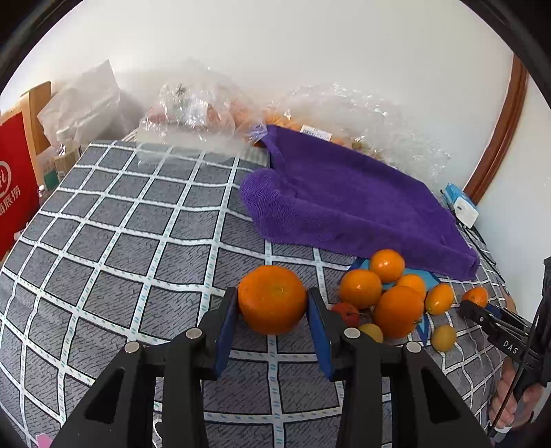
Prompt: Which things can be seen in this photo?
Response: Fruit, purple cloth, clear plastic, checked surface, black grippers

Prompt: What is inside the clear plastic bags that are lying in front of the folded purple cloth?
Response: The clear plastic is behind the purple cloth.

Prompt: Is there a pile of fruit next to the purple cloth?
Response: Yes, several fruits are piled beside it.

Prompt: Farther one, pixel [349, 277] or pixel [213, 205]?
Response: That's pixel [213, 205].

